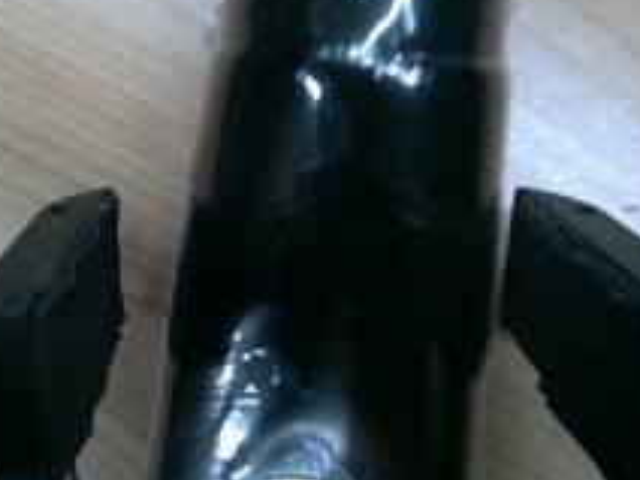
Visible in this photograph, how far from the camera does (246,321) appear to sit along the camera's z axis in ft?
0.237

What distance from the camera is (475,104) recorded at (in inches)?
3.03

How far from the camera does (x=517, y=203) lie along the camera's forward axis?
3.56 inches

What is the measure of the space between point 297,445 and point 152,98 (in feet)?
0.207

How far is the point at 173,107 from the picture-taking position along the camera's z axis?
110 millimetres

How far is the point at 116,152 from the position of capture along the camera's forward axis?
110 millimetres

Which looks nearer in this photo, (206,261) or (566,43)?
(206,261)

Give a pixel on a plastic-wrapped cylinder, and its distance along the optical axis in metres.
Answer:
(348, 209), 0.071 metres

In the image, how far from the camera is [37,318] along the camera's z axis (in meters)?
0.063

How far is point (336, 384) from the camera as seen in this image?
0.261 ft

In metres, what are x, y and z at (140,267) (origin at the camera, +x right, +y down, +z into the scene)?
(-0.031, 0.005, 0.112)

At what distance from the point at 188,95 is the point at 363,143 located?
0.164 ft

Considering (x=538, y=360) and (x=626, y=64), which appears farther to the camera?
(x=626, y=64)

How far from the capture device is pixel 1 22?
0.356 ft

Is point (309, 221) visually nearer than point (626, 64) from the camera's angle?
Yes

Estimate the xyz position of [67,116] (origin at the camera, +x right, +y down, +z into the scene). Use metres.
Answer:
(-0.044, -0.022, 0.110)

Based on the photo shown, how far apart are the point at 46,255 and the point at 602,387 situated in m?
0.063
